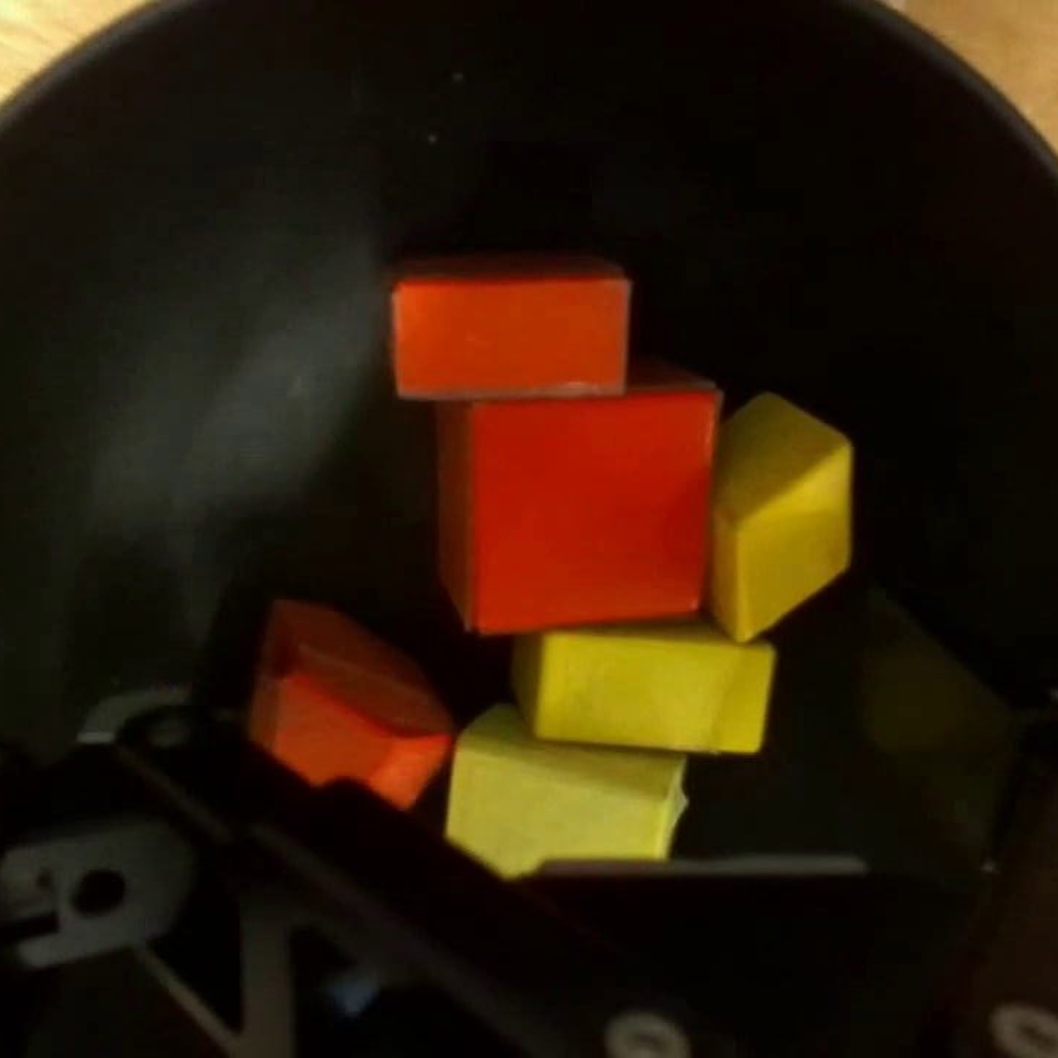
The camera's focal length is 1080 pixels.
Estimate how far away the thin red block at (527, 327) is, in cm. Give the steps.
Real span ≈ 3.2 cm
Opposite edges: (389, 331), (627, 325)
Span in pixels = √((627 − 389)² + (331 − 325)²) = 238 px
Distance = focal length × real span ÷ span in pixels = 1080 × 3.2 ÷ 238 = 14.5 cm
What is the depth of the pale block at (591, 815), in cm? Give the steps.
Real span ≈ 3.4 cm
Opposite edges: (450, 774), (670, 838)
Span in pixels = √((670 − 450)² + (838 − 774)²) = 229 px
Distance = focal length × real span ÷ span in pixels = 1080 × 3.4 ÷ 229 = 16.0 cm
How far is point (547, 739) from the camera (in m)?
0.170
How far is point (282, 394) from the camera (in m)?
0.178
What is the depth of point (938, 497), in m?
0.158
